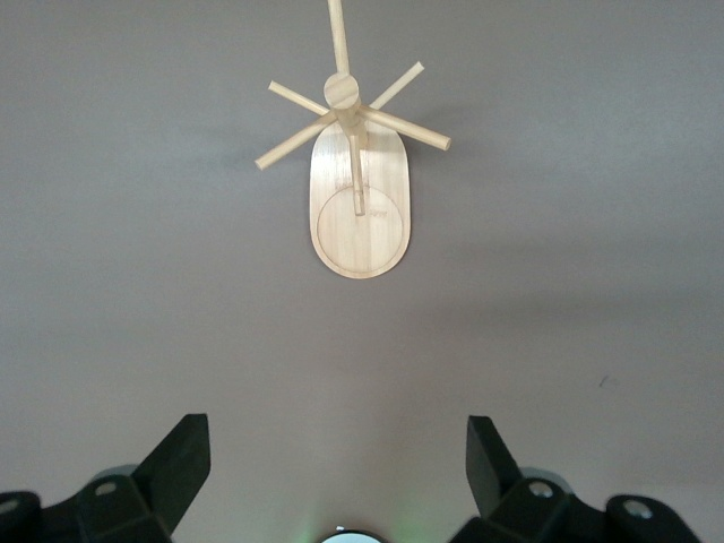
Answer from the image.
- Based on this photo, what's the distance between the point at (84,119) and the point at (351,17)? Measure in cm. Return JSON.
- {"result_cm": 39}
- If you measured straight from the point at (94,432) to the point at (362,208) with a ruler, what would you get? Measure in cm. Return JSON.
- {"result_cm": 58}
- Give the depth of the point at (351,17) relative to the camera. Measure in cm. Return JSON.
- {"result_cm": 56}
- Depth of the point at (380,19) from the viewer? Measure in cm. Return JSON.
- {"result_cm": 56}
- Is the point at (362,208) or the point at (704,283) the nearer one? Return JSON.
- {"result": "point at (362,208)"}
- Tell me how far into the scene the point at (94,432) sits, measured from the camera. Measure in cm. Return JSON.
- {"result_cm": 68}
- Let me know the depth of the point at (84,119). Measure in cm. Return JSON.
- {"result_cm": 59}
